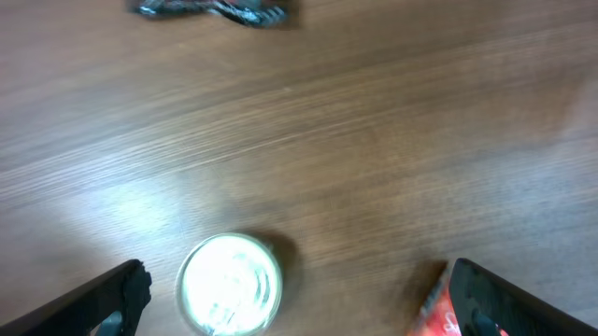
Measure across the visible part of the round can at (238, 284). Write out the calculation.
Physical size ≈ 7.8 cm
Edges: (177, 284), (281, 284)
Apparent size = 281 − 177 = 104 px
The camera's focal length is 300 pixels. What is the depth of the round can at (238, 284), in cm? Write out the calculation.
Depth = focal length × physical size ÷ apparent size = 300 × 7.8 ÷ 104 = 22.5 cm
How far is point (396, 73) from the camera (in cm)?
26.5
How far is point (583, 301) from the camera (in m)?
0.242
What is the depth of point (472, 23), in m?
0.268
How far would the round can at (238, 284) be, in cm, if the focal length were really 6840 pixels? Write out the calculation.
Depth = focal length × physical size ÷ apparent size = 6840 × 7.8 ÷ 104 = 513.0 cm
